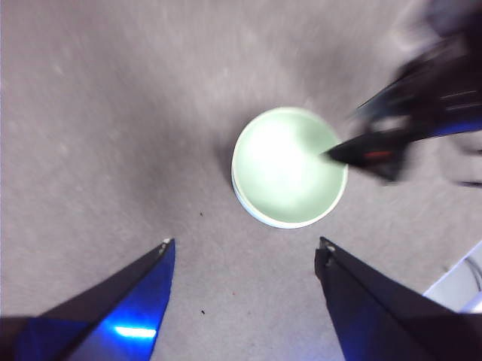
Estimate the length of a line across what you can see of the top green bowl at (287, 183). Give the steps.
Actual size ≈ 14.7 cm
Opposite edges: (269, 111), (304, 225)
Size in pixels = √((304 − 269)² + (225 − 111)²) = 119 px
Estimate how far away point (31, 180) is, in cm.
46.5
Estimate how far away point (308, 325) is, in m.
0.429
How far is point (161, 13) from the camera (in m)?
0.550
